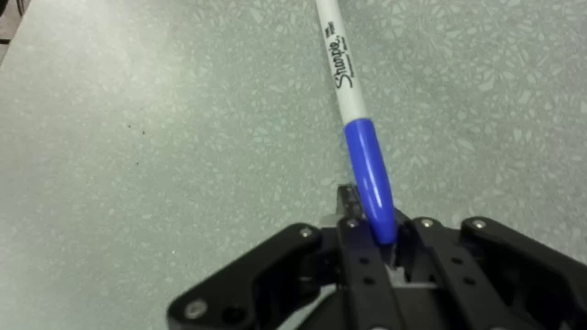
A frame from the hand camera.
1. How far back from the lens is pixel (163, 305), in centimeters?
The depth is 29.5 centimeters.
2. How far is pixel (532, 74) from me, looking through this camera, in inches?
Approximately 6.4 inches.
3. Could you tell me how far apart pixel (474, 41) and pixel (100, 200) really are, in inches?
~11.4 inches
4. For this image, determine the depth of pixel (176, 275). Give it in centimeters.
Close to 27.9 centimeters.
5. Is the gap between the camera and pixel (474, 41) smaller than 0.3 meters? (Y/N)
Y
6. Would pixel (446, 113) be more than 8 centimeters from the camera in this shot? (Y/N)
Y
